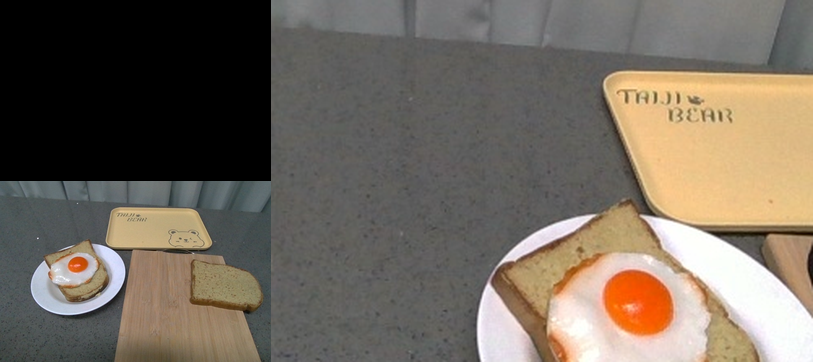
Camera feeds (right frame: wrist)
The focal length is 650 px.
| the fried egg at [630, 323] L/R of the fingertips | Right |
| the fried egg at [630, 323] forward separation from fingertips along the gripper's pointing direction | 16.0 cm |
